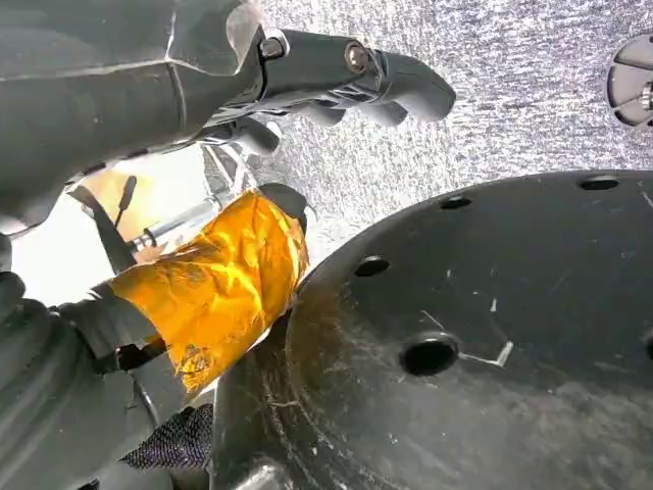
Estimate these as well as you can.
distance the spot at pixel (541,256) and the spot at pixel (235,440)
Report lengths in cm.
Answer: Roughly 6.9 cm
The spot at pixel (388,434): less than 8 cm from camera?
Answer: Yep
Compute the norm of the vector from the spot at pixel (447,228) to the spot at pixel (553,290). Report lengths in cm.
Answer: Roughly 3.6 cm
Depth order question: does the spot at pixel (351,186) come after the spot at pixel (235,440) going away from the camera?
Answer: Yep
Is the spot at pixel (447,228) or the spot at pixel (541,256) the nearer one?
Answer: The spot at pixel (541,256)
Work out how far the spot at pixel (351,186) is from the spot at pixel (388,434). Report lengths in cm.
Answer: Roughly 108.8 cm
Camera-to-spot at pixel (445,267) range in cm?
Answer: Roughly 9.2 cm
